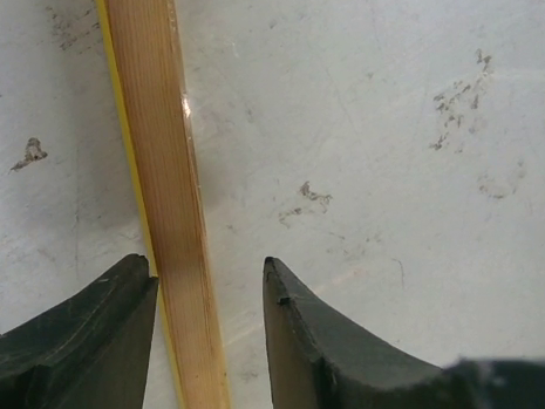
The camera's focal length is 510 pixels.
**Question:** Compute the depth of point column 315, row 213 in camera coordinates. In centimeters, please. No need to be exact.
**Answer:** In this image, the depth of point column 315, row 213 is roughly 19 cm.

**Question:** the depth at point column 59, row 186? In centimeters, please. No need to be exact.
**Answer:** Point column 59, row 186 lies at roughly 15 cm from the camera.

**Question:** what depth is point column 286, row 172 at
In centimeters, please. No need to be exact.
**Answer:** Measured from the camera, point column 286, row 172 is 18 cm away.

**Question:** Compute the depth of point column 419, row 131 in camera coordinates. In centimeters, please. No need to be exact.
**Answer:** In this image, the depth of point column 419, row 131 is roughly 19 cm.

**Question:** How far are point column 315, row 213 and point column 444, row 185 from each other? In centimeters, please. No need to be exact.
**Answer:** Point column 444, row 185 lies at a distance from point column 315, row 213 of about 6 cm.

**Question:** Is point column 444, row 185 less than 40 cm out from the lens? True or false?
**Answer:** true

